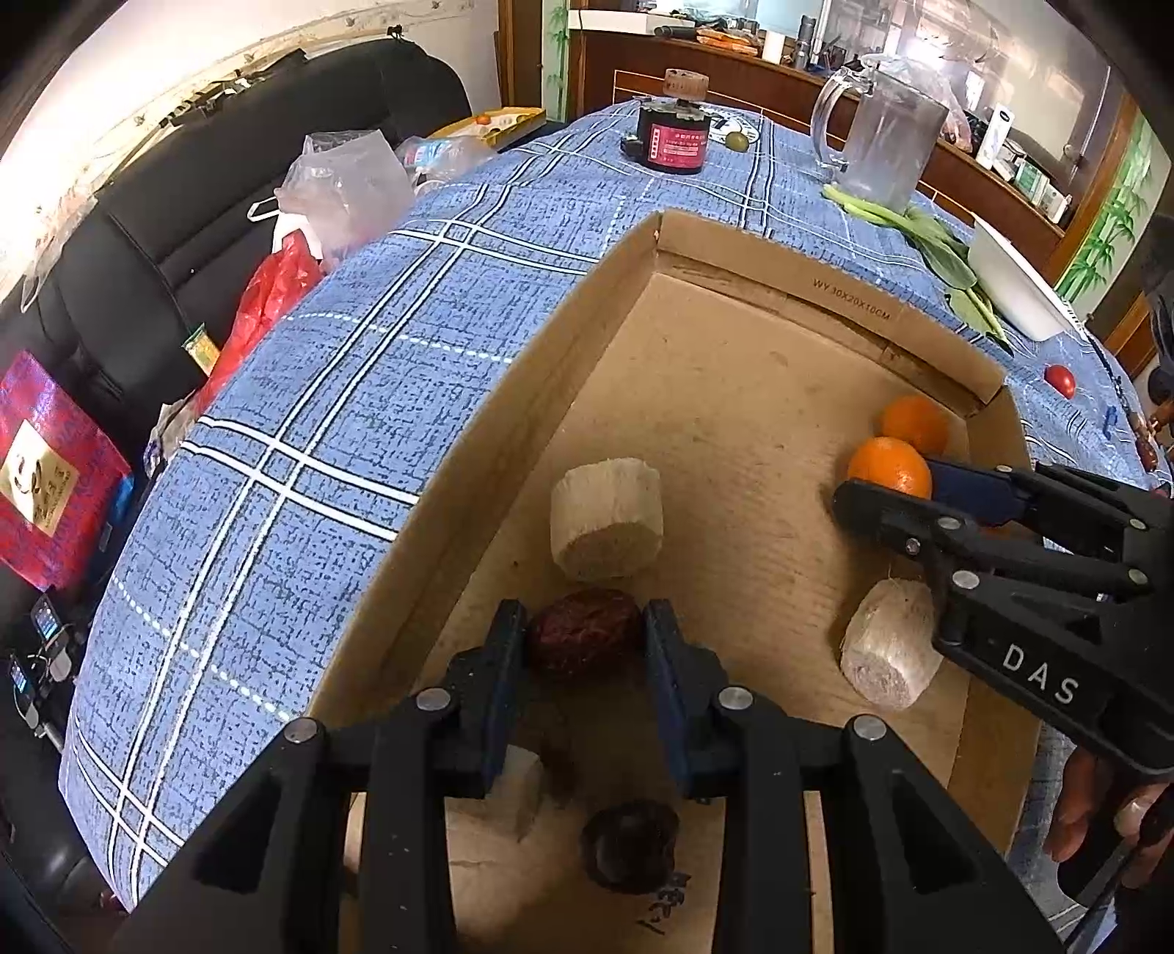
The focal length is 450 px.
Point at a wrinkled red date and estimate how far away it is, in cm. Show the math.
Location: (585, 630)
Edge pixels: (576, 593), (592, 672)
Apparent span = √((592 − 576)² + (672 − 593)²) = 81 px
Actual span ≈ 2.1 cm
Depth = focal length × actual span ÷ apparent span = 450 × 2.1 ÷ 81 = 11.7 cm
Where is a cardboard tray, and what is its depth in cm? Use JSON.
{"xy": [711, 352], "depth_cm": 18.4}
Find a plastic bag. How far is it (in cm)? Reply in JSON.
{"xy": [348, 183], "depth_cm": 43.8}
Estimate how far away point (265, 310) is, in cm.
42.5
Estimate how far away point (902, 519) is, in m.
0.11
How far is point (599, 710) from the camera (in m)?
0.12
